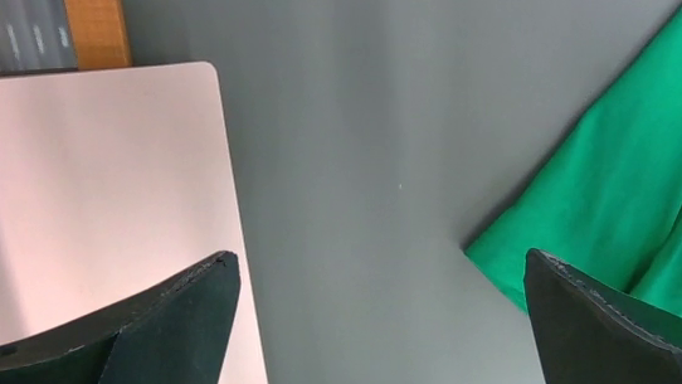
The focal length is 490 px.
> What's the lateral misalignment of the green shirt at x=647, y=200 relative to the jaws (inches)?
right by 6.6in
> What left-right shift would put the TCP in line with the pinkish board at x=82, y=251 (inches)?
left by 5.4in
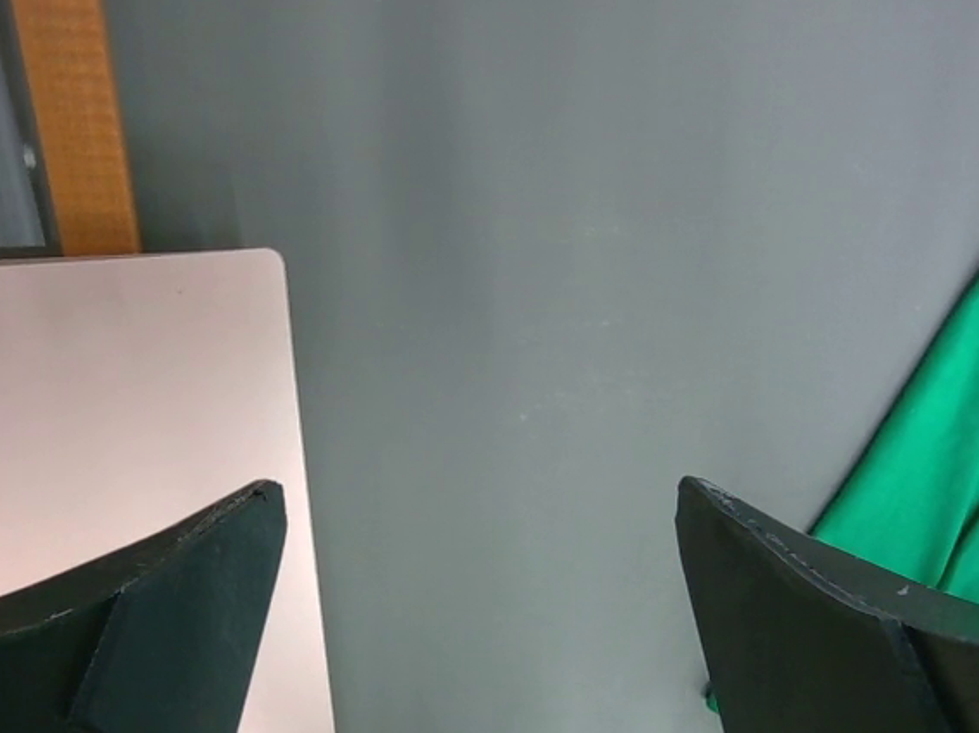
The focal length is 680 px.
> What's the lateral misalignment of the pale pink board at x=85, y=426 relative to the jaws (inches)?
left by 4.6in
> What left-right shift would put the TCP in line with the green cloth at x=948, y=461 (inches)?
right by 9.3in
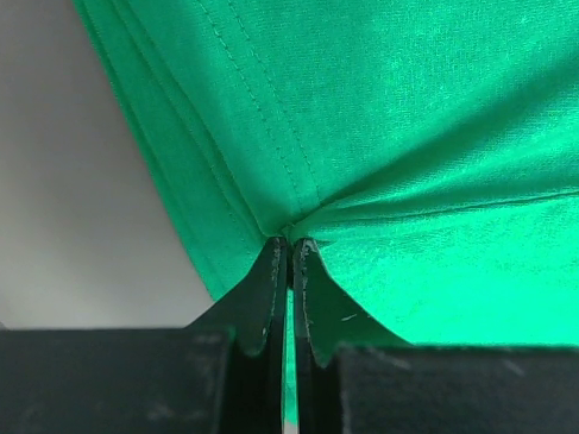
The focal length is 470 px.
> What's the lateral misalignment of the hemmed green cloth at x=402, y=82 relative to the jaws (inches)?
right by 1.2in
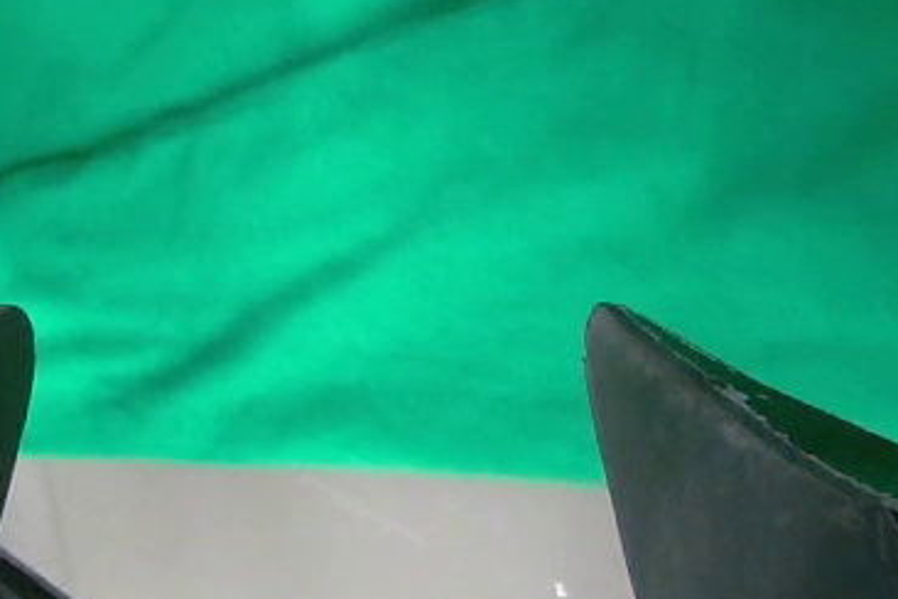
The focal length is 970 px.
> What's the lateral misalignment of the shirt at x=528, y=87 relative to the jaws (inches)?
right by 1.7in
